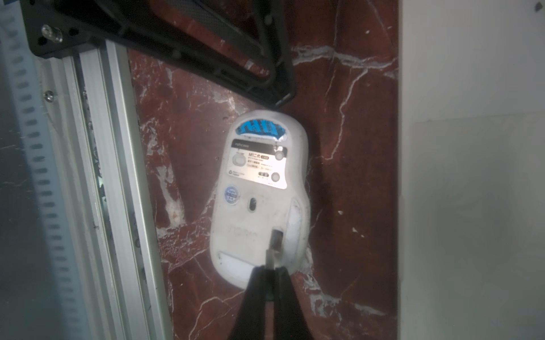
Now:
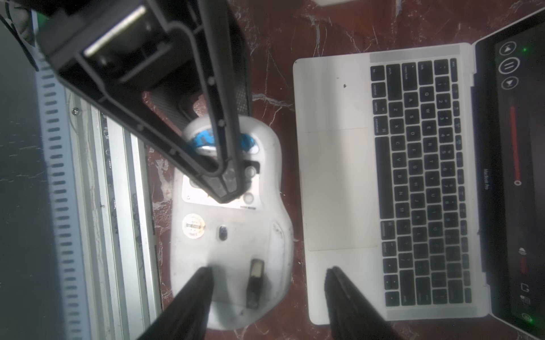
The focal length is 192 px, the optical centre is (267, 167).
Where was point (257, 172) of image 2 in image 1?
moved
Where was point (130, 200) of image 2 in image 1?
[128, 221]
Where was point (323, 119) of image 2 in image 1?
[463, 91]
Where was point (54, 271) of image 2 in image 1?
[55, 298]
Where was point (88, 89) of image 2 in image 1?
moved
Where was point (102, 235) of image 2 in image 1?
[100, 264]
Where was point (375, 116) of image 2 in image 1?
out of view
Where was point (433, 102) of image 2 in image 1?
out of view
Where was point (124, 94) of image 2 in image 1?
moved
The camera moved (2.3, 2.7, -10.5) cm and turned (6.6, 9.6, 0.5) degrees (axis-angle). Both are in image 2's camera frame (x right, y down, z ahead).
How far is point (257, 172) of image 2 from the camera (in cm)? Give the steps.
Match in image 1: it moved, so can't triangulate
Estimated depth: about 9.2 cm
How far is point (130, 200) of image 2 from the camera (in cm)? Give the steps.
Match in image 1: (128, 221)
Lens distortion: small
With the camera's turn undone = (128, 221) rotated by (-6.6, -9.6, -0.5) degrees = (64, 258)
Disparity in x = 64 - 130 = -66 px
Pixels from centre = 64 - 267 = -203 px
Depth = (focal length * move right - pixels from centre * move ahead) / disparity = (192 * 2.3 - (-203) * (-10.5)) / (-66) = (441.6 - 2131.5) / (-66) = -1689.9 / (-66) = 25.6 cm
